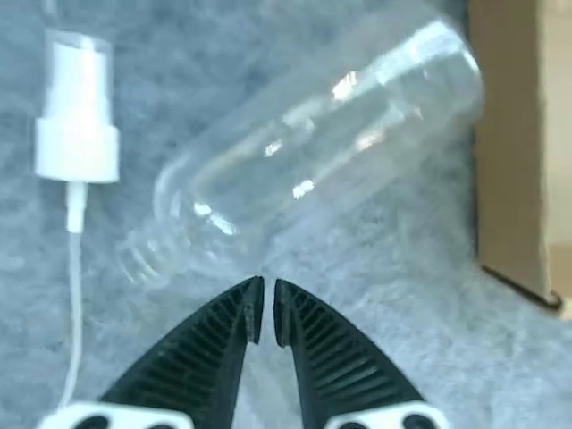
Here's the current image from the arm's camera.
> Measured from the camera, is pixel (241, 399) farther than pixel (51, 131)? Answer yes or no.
yes
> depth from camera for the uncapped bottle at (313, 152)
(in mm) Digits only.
143
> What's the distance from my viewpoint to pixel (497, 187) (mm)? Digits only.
133
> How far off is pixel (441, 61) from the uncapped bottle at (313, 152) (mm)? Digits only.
56
